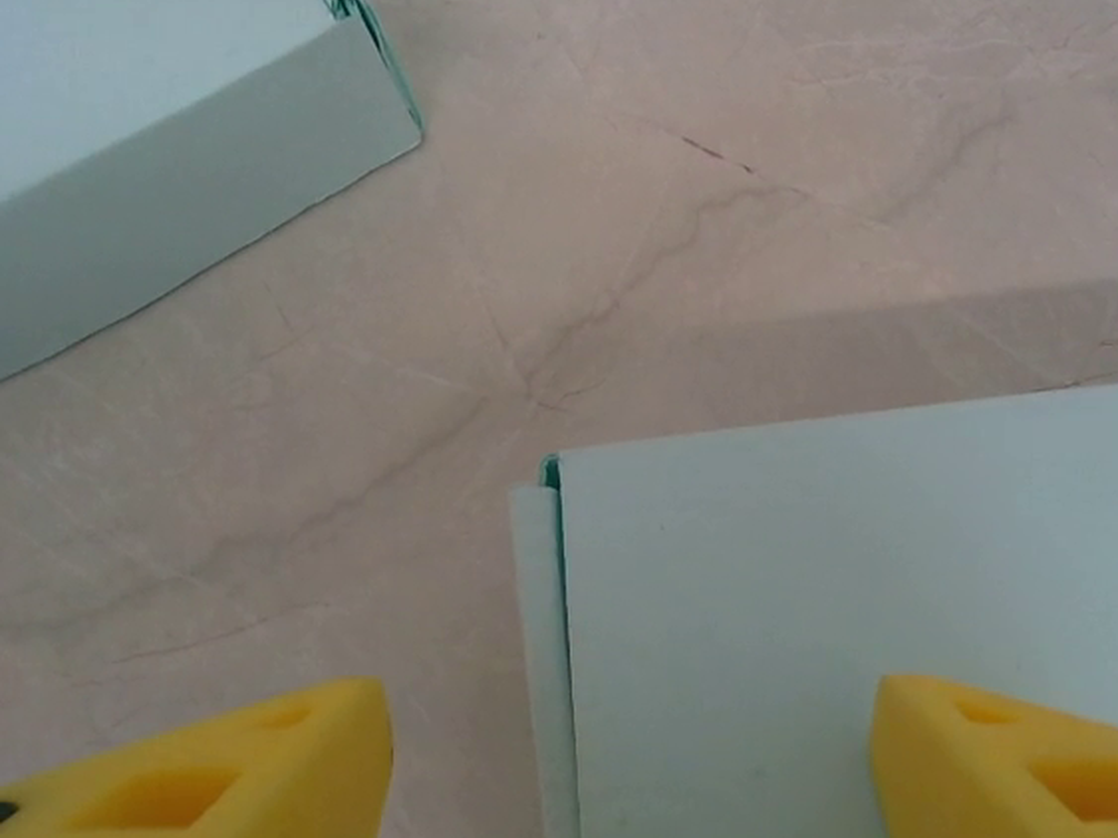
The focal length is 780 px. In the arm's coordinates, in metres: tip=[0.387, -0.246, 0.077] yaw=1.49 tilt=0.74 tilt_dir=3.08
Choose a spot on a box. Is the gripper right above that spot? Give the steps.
Box: pixel (201, 92)
Where the gripper would land: (632, 711)
Offset right in the image: about -0.076 m
Offset up in the image: about 0.103 m
Image right, in the arm's axes = (cos(yaw), sin(yaw)) = (cos(1.49), sin(1.49)) = (0.081, 0.997)
Image up, in the arm's axes = (-sin(yaw), cos(yaw)) = (-0.997, 0.081)
Move = offset right * image right + offset up * image up = -0.076 * (0.081, 0.997) + 0.103 * (-0.997, 0.081) = (-0.109, -0.067) m
New position = tip + move = (0.387, -0.246) + (-0.109, -0.067) = (0.278, -0.313) m
Distance to move = sqrt((-0.109)^2 + (-0.067)^2) = 0.128 m
Lined up (within 0.02 m)? 0.128 >= 0.02, so no
